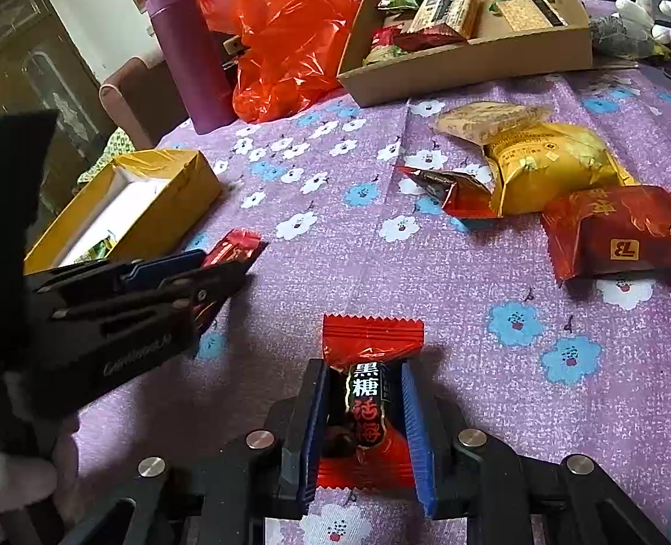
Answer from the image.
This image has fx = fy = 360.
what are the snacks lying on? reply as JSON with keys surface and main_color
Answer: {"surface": "cloth-covered table", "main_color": "purple"}
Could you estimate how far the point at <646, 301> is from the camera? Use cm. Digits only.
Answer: 10.5
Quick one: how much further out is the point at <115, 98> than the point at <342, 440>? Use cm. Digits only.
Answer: 96.5
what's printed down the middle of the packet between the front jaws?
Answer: It has Chinese characters in white and red on a dark panel.
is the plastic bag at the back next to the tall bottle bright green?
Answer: No, that plastic bag is bright orange-red.
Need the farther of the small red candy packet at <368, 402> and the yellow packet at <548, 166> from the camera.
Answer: yellow packet
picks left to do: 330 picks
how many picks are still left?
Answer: 330 picks
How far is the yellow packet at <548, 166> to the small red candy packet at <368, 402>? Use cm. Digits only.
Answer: 12.5
